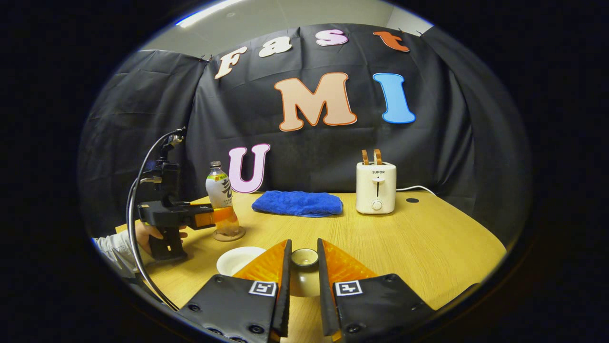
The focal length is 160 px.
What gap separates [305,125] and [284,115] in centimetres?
13.5

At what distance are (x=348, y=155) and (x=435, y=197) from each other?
1.578ft

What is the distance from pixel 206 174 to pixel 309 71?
3.447 ft

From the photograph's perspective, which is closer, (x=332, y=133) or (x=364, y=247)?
(x=364, y=247)

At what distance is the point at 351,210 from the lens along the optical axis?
1.681 ft

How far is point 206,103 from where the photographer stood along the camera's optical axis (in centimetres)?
87.7

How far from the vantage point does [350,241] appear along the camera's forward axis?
31.3 cm

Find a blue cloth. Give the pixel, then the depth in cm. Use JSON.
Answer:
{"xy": [297, 203], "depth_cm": 54.6}

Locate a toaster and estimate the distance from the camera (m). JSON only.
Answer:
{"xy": [375, 187], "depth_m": 0.420}

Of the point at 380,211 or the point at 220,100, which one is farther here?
the point at 220,100

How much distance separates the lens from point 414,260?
18.5 centimetres

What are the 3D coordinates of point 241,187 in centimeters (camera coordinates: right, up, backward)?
(-40.4, -8.1, -88.3)

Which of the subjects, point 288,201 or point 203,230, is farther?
point 288,201

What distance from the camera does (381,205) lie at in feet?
1.356

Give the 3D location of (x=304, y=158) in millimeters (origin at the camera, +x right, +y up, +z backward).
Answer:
(-9, 106, -772)

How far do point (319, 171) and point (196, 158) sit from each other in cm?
96.0

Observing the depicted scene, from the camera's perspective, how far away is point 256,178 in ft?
2.797

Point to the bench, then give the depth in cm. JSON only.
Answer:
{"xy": [404, 243], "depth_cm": 25.4}

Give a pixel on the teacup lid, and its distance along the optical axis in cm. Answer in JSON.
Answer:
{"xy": [304, 262], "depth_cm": 11.6}

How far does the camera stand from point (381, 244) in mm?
273

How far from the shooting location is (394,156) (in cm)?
61.5
